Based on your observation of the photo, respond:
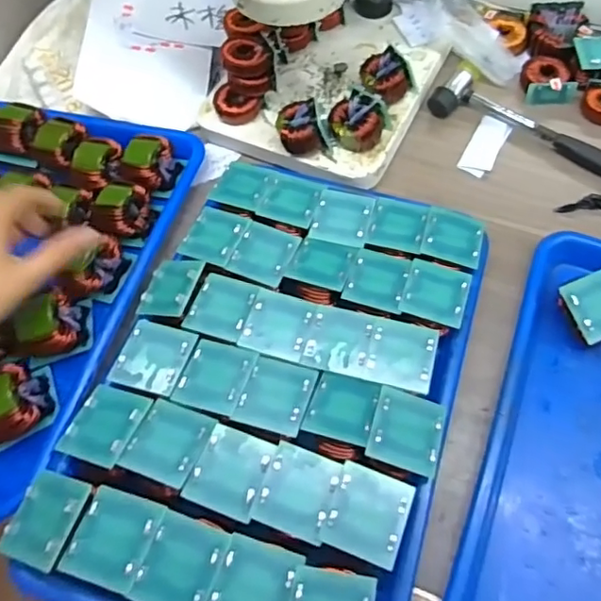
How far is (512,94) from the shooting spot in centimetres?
54.4

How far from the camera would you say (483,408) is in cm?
43.0

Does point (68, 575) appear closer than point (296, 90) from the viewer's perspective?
Yes

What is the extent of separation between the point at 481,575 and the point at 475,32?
489mm

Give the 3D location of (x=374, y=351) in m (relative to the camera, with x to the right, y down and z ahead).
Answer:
(0.056, 0.032, 0.408)

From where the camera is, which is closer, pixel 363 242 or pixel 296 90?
pixel 363 242

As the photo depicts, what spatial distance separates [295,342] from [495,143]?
282mm

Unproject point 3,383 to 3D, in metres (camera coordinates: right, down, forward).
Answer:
(-0.195, 0.047, 0.448)

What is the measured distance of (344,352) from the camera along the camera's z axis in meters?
0.41

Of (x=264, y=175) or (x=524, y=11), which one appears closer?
(x=264, y=175)

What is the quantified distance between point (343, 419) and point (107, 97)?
1.283 feet

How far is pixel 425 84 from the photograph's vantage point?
53.7cm

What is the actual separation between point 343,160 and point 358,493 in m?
0.28

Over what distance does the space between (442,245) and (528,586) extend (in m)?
0.23

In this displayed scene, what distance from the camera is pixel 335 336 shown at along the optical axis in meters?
0.42

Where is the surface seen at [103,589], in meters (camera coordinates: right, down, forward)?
(-0.104, 0.156, 0.392)

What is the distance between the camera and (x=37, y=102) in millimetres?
602

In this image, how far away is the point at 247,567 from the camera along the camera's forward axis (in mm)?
377

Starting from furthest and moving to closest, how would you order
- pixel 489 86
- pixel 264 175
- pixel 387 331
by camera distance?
1. pixel 489 86
2. pixel 264 175
3. pixel 387 331

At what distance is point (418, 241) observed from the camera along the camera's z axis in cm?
43.2

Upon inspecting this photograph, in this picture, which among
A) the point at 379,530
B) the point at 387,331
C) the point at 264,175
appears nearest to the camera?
the point at 379,530

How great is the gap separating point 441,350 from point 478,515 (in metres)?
0.11

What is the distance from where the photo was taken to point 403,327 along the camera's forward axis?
40.8cm
